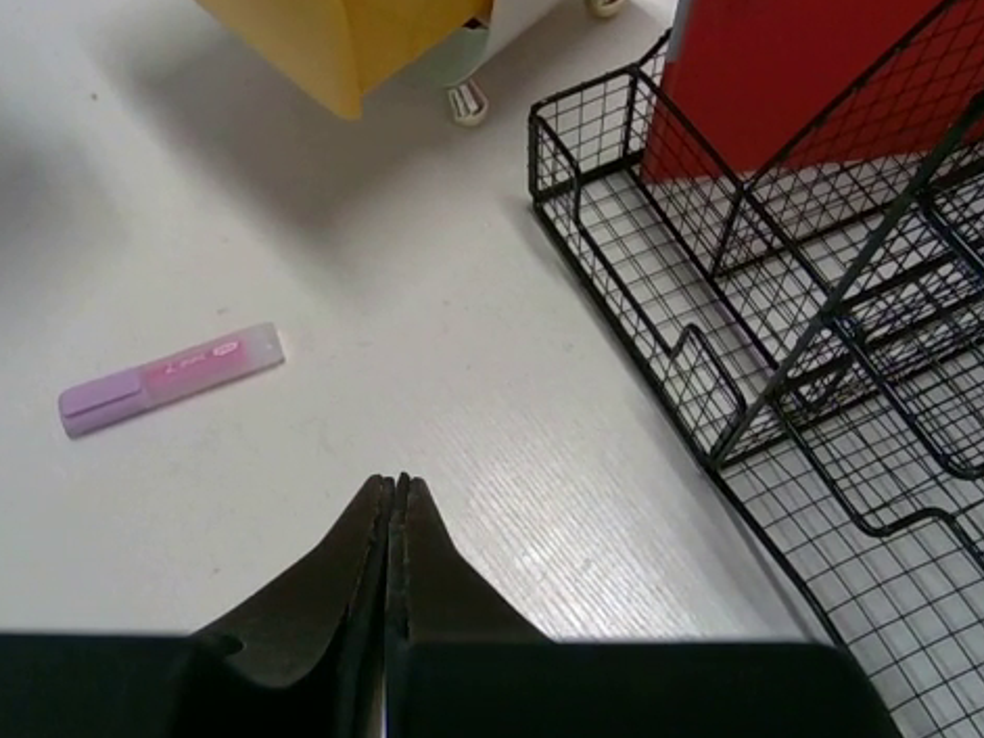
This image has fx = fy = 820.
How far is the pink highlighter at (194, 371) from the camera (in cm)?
41.4
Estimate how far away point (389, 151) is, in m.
0.490
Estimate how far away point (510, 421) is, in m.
0.408
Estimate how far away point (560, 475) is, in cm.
39.3
